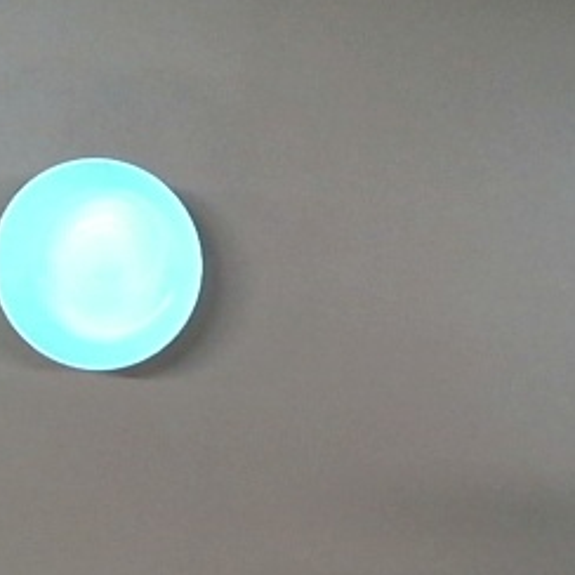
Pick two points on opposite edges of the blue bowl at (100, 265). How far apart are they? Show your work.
True span ≈ 12.5 cm
Edges: (97, 159), (97, 371)
Span in the image = 371 − 159 = 212 px
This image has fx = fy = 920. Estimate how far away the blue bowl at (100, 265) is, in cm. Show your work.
Depth = focal length × true span / span in the image = 920 × 12.5 / 212 = 54.2 cm
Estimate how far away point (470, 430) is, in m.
0.579
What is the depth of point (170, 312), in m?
0.552
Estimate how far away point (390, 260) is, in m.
0.565
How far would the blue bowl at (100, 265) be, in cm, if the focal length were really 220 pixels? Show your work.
Depth = focal length × true span / span in the image = 220 × 12.5 / 212 = 13.0 cm
